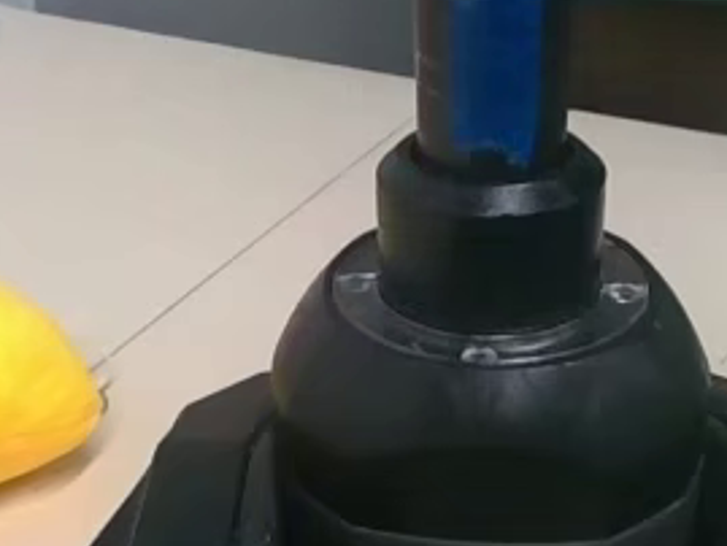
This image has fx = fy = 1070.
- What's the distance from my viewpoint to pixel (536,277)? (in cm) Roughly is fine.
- 7 centimetres.
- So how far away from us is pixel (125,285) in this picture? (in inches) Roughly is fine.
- 16 inches.
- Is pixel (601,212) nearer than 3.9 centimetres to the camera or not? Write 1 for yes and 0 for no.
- 0
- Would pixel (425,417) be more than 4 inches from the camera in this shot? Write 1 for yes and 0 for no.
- 0
